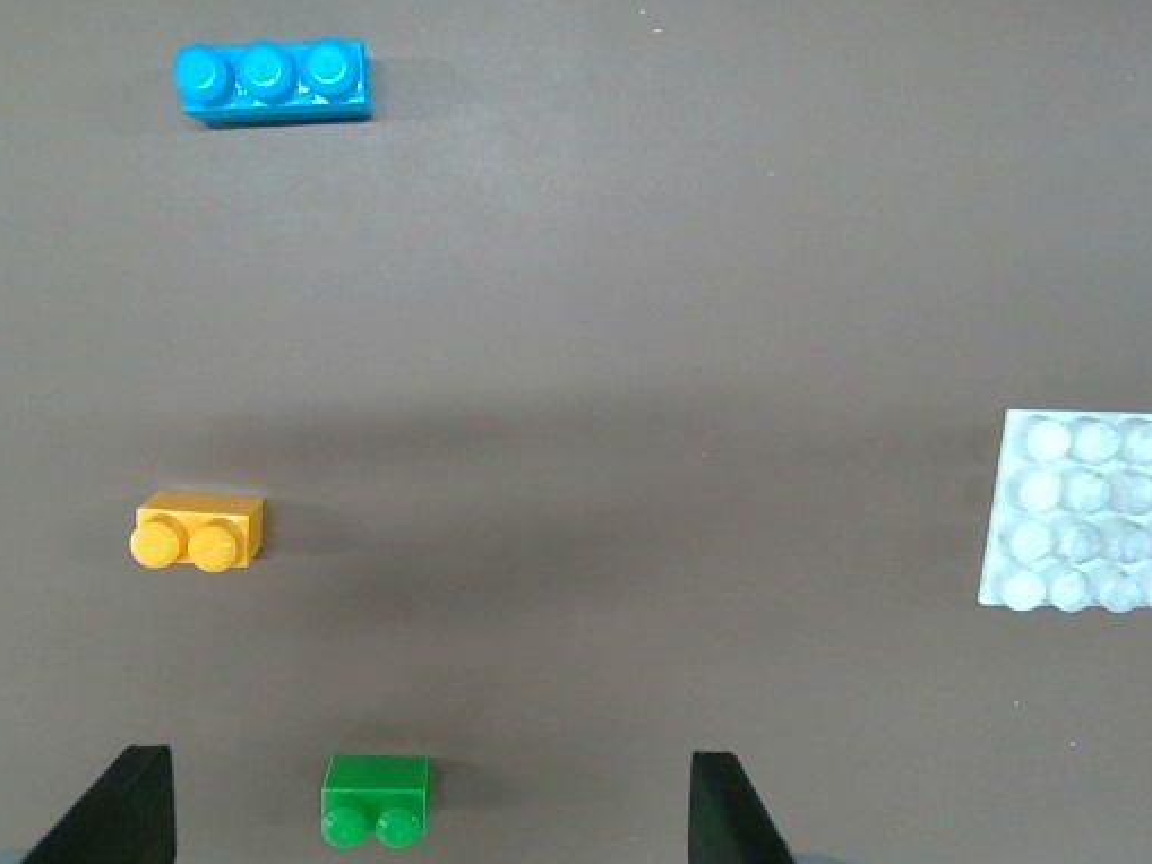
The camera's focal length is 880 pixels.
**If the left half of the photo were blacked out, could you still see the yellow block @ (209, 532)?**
No

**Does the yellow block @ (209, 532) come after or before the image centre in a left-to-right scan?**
Before

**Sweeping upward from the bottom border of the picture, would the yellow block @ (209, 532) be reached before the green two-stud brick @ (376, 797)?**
No

